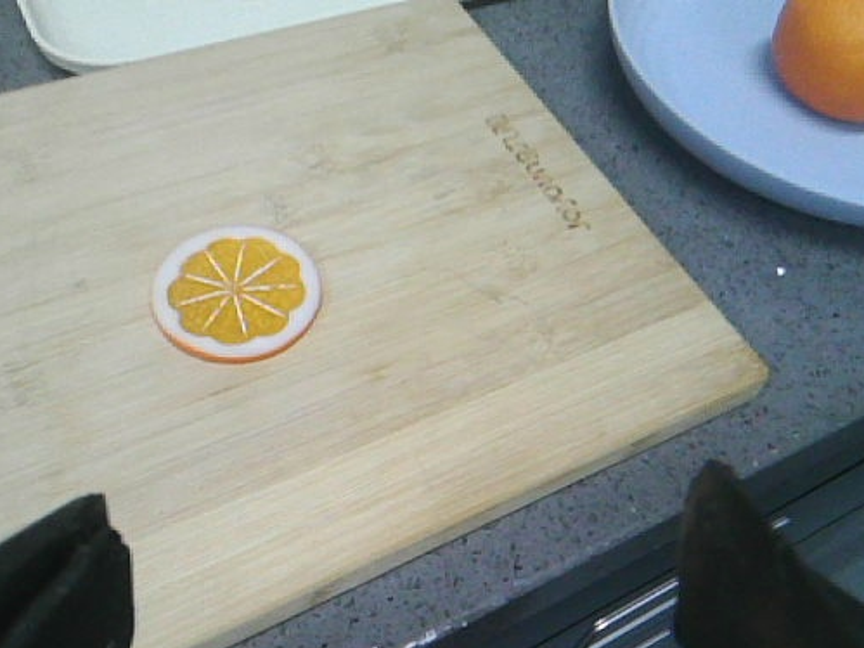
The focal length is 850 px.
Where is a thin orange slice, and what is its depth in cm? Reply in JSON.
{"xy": [236, 290], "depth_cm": 29.5}
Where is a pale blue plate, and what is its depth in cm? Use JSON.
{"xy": [696, 61], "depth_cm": 41.4}
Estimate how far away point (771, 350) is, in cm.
32.2
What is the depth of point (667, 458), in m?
0.29
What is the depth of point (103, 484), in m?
0.26
